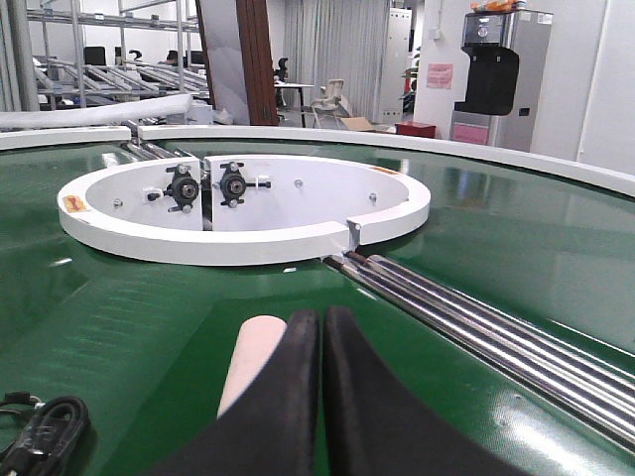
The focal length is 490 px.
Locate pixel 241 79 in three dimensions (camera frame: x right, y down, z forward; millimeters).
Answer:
(-326, -593, 2066)

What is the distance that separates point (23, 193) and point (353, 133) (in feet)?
3.473

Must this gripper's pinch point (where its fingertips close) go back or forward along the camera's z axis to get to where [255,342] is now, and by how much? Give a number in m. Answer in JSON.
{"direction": "forward", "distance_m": 0.241}

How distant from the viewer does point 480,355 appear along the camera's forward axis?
1.554ft

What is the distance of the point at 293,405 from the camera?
0.078 metres

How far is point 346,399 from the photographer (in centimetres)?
8.1

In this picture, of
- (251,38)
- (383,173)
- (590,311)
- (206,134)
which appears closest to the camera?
(590,311)

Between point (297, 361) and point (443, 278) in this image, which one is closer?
point (297, 361)

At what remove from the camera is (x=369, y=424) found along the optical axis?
7.3 centimetres

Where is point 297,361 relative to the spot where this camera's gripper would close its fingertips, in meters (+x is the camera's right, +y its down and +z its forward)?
(-0.004, -0.004, -0.030)

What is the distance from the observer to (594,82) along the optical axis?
3074 mm

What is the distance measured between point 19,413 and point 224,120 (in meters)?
1.948

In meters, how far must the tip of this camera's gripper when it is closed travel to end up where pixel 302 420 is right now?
0.047

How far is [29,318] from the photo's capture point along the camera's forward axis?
493mm

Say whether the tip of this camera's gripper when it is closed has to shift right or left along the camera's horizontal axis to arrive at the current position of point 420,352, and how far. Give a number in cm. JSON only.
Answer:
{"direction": "right", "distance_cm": 9.5}

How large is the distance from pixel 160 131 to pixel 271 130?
372 millimetres

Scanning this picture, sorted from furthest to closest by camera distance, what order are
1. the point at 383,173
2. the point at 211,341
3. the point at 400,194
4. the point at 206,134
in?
the point at 206,134 → the point at 383,173 → the point at 400,194 → the point at 211,341

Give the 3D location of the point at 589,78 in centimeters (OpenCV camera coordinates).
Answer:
(168.7, -88.9, 310.7)

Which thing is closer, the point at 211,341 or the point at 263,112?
the point at 211,341

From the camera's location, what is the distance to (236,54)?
2.042 m

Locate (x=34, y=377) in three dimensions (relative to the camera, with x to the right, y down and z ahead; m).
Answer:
(-0.235, 0.129, 0.407)

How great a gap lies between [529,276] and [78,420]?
1.784 ft

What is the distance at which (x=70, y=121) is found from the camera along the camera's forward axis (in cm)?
183.5

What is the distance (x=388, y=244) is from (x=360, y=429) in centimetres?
69.5

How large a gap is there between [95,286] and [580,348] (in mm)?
522

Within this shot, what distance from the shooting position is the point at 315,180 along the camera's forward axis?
3.761 feet

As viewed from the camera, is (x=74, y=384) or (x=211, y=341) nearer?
(x=74, y=384)
